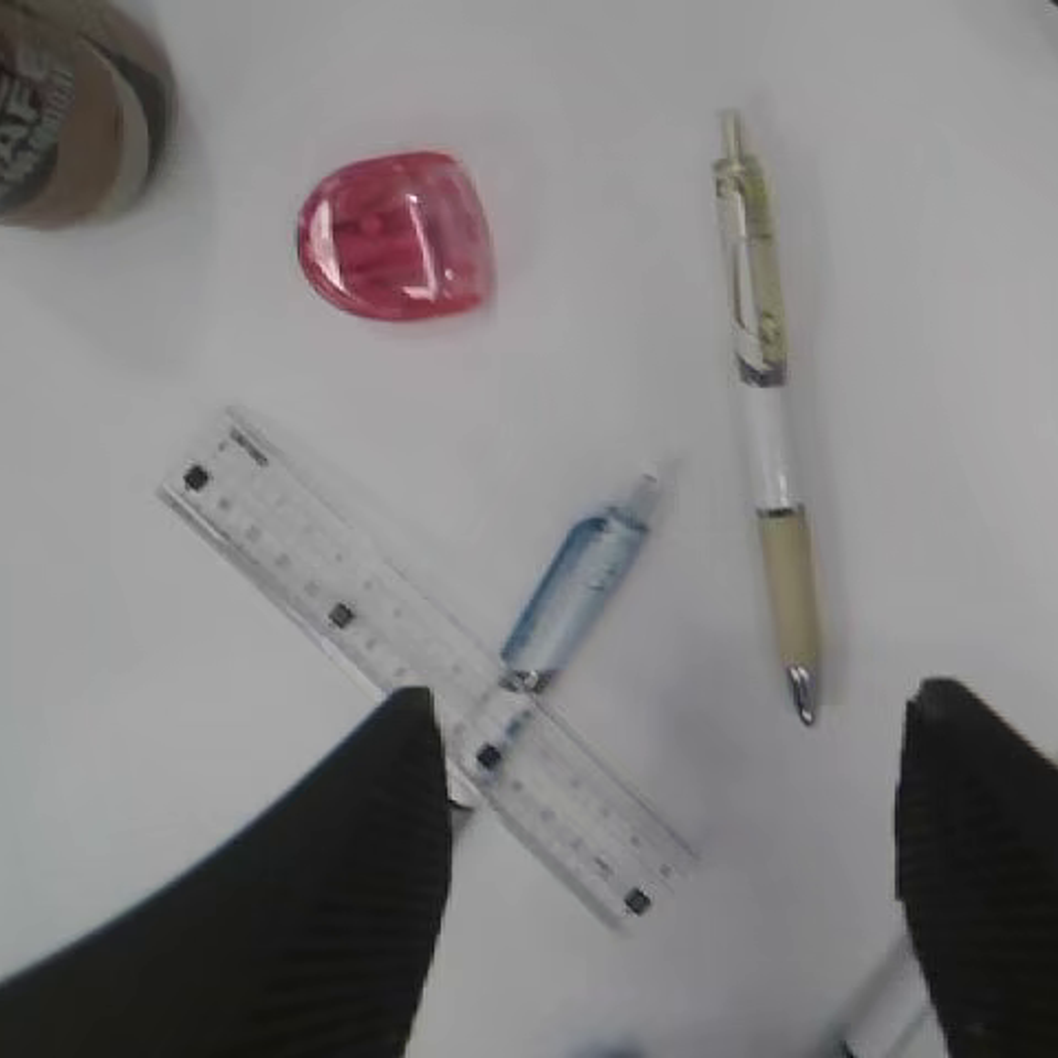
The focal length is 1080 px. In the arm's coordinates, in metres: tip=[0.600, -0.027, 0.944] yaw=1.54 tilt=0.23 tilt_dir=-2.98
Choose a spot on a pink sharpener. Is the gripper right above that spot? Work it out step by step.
Pink sharpener: pixel (400, 236)
Where the gripper would land: (684, 466)
Offset right in the image ≈ -0.066 m
Offset up in the image ≈ 0.056 m
Image right, in the arm's axes = (cos(yaw), sin(yaw)) = (cos(1.54), sin(1.54)) = (0.031, 1.000)
Image up, in the arm's axes = (-sin(yaw), cos(yaw)) = (-1.000, 0.031)
Move = offset right × image right + offset up × image up = -0.066 × (0.031, 1.000) + 0.056 × (-1.000, 0.031) = (-0.058, -0.064) m
New position = tip + move = (0.600, -0.027) + (-0.058, -0.064) = (0.542, -0.091) m
Length of the move = √((-0.058)² + (-0.064)²) = 0.086 m
Lined up (within 0.02 m)? 0.086 ≥ 0.02, so no
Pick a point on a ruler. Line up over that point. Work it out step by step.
Ruler: pixel (419, 660)
Where the gripper would land: (684, 466)
Offset right in the image ≈ -0.068 m
Offset up in the image ≈ -0.051 m
Image right, in the arm's axes = (cos(yaw), sin(yaw)) = (cos(1.54), sin(1.54)) = (0.031, 1.000)
Image up, in the arm's axes = (-sin(yaw), cos(yaw)) = (-1.000, 0.031)
Move = offset right × image right + offset up × image up = -0.068 × (0.031, 1.000) + (-0.051) × (-1.000, 0.031) = (0.049, -0.070) m
New position = tip + move = (0.600, -0.027) + (0.049, -0.070) = (0.649, -0.097) m
Length of the move = √(0.049² + (-0.070)²) = 0.085 m
Lined up before moving (within 0.02 m)? 0.085 ≥ 0.02, so no
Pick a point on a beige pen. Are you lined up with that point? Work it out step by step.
Beige pen: pixel (768, 422)
Where the gripper would land: (684, 466)
Offset right in the image ≈ 0.021 m
Offset up in the image ≈ 0.012 m
Image right, in the arm's axes = (cos(yaw), sin(yaw)) = (cos(1.54), sin(1.54)) = (0.031, 1.000)
Image up, in the arm's axes = (-sin(yaw), cos(yaw)) = (-1.000, 0.031)
Move = offset right × image right + offset up × image up = 0.021 × (0.031, 1.000) + 0.012 × (-1.000, 0.031) = (-0.011, 0.021) m
New position = tip + move = (0.600, -0.027) + (-0.011, 0.021) = (0.589, -0.006) m
Length of the move = √((-0.011)² + 0.021²) = 0.024 m
Lined up (within 0.02 m)? 0.024 ≥ 0.02, so no
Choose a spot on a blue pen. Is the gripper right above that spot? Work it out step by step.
Blue pen: pixel (587, 594)
Where the gripper would land: (684, 466)
Offset right in the image ≈ -0.024 m
Offset up in the image ≈ -0.031 m
Image right, in the arm's axes = (cos(yaw), sin(yaw)) = (cos(1.54), sin(1.54)) = (0.031, 1.000)
Image up, in the arm's axes = (-sin(yaw), cos(yaw)) = (-1.000, 0.031)
Move = offset right × image right + offset up × image up = -0.024 × (0.031, 1.000) + (-0.031) × (-1.000, 0.031) = (0.030, -0.025) m
New position = tip + move = (0.600, -0.027) + (0.030, -0.025) = (0.630, -0.052) m
Length of the move = √(0.030² + (-0.025)²) = 0.039 m
Lined up (within 0.02 m)? 0.039 ≥ 0.02, so no
